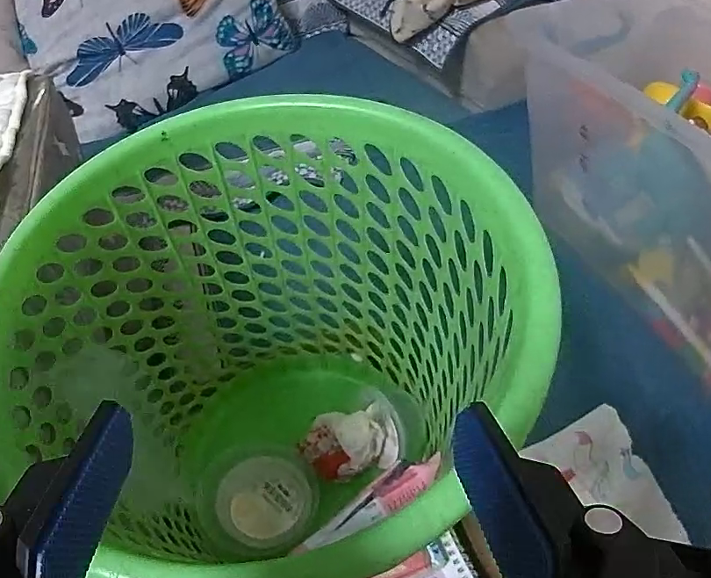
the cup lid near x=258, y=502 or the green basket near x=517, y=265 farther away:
cup lid
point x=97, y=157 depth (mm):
284
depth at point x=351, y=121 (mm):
293
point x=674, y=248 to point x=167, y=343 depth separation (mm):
65
